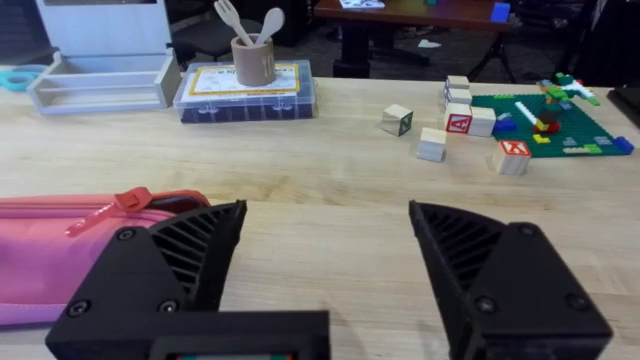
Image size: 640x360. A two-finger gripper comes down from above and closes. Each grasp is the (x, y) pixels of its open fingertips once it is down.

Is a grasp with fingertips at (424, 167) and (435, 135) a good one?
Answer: Yes

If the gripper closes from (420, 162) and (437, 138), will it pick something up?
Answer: Yes

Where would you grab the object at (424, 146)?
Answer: [[410, 146], [450, 153]]

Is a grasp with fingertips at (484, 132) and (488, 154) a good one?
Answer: No

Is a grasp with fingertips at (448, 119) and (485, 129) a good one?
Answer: No

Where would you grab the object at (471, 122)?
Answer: [[433, 121], [500, 132]]

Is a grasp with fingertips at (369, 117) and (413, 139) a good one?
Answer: Yes

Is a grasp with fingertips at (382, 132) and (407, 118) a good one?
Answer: Yes

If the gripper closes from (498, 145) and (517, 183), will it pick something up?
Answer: Yes

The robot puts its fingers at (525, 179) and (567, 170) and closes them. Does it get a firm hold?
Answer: No

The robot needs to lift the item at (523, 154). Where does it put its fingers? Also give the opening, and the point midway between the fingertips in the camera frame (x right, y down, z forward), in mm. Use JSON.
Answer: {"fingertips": [[486, 161], [530, 164]], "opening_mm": 52, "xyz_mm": [225, -14, 448]}

